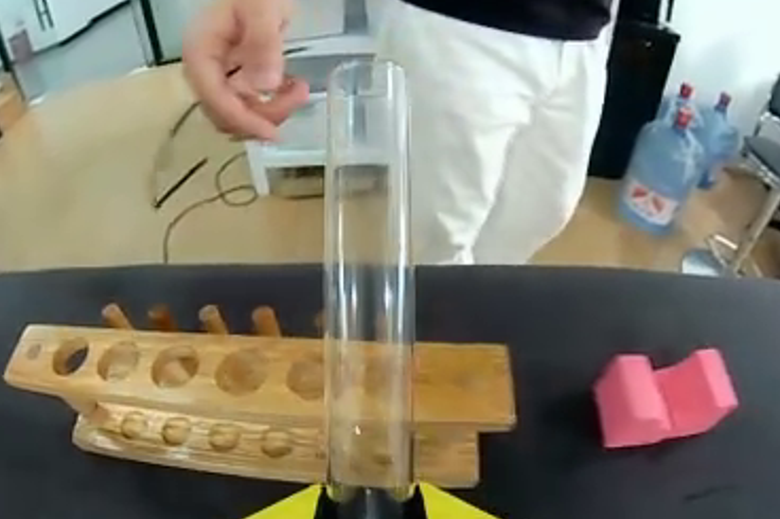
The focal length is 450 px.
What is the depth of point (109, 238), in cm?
152.0
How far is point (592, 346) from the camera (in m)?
0.278
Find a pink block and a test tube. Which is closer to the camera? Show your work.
Pink block: at (696, 384), depth ≈ 22.0 cm
Test tube: at (371, 299), depth ≈ 10.4 cm
Depths: 10.4 < 22.0
Answer: test tube
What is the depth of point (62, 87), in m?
2.709
